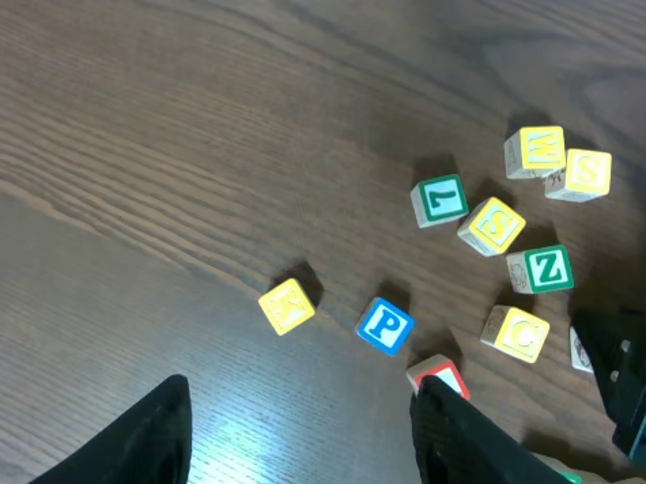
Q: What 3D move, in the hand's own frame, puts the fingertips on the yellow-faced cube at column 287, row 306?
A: left by 0.7 cm, down by 10.3 cm and forward by 19.0 cm
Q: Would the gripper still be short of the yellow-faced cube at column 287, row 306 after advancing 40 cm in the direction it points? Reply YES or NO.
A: NO
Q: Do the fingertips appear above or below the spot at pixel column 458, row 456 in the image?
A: above
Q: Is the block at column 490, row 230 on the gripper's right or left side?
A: right
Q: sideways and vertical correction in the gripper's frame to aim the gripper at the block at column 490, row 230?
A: right by 13.5 cm and down by 5.4 cm
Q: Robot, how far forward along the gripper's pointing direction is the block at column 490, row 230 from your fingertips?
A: about 21.1 cm
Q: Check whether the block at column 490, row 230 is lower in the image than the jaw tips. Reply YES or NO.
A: NO
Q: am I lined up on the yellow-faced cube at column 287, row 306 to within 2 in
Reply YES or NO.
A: NO
